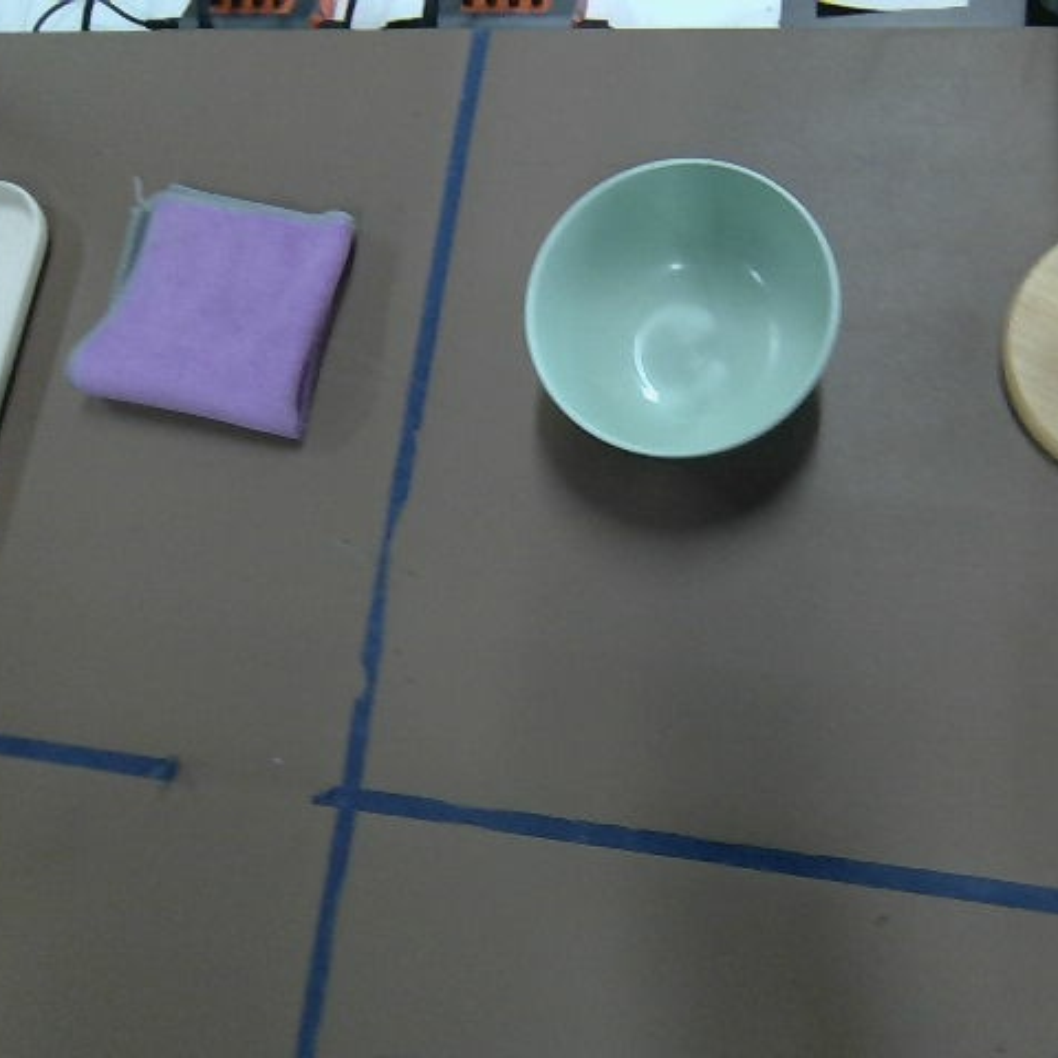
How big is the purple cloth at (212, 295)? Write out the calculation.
Actual size: about 11.9 cm
Endpoints: (187, 413), (233, 199)
Apparent size = sqrt((233 - 187)^2 + (413 - 199)^2) = 219 px
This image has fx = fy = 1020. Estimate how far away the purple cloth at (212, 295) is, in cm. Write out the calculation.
Depth = focal length * actual size / apparent size = 1020 * 11.9 / 219 = 55.4 cm
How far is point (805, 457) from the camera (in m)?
0.47
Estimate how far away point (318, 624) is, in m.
0.49
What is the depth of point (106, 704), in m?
0.50
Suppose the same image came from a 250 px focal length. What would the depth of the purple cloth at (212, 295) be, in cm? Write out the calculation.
Depth = focal length * actual size / apparent size = 250 * 11.9 / 219 = 13.6 cm
